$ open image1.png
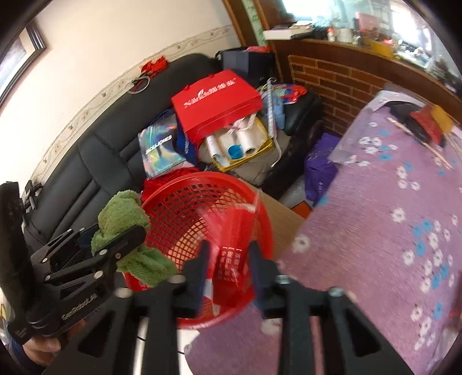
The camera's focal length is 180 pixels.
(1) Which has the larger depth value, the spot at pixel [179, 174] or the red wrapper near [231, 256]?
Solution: I think the spot at pixel [179, 174].
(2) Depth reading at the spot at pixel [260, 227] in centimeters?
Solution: Estimated at 18.4 cm.
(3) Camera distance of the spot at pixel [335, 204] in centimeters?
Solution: Somewhere near 19.8 cm.
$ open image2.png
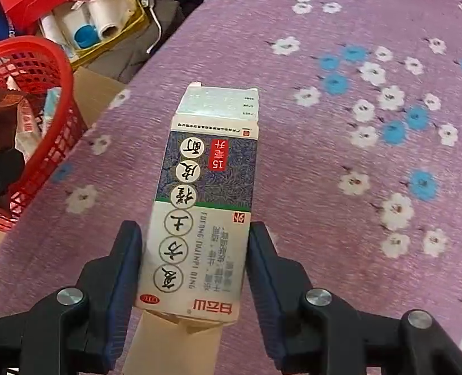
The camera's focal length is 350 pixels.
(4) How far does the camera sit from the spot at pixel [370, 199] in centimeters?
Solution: Approximately 22.0 cm.
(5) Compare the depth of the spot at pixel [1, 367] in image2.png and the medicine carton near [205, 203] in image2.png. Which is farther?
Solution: It would be the medicine carton near [205, 203] in image2.png.
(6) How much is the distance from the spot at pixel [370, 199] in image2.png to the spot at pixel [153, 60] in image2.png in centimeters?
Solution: Approximately 21.9 cm.
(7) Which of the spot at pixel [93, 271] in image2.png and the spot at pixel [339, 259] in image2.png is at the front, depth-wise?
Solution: The spot at pixel [93, 271] in image2.png is nearer.
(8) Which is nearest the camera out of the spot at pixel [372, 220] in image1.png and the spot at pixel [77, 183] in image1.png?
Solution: The spot at pixel [372, 220] in image1.png is in front.
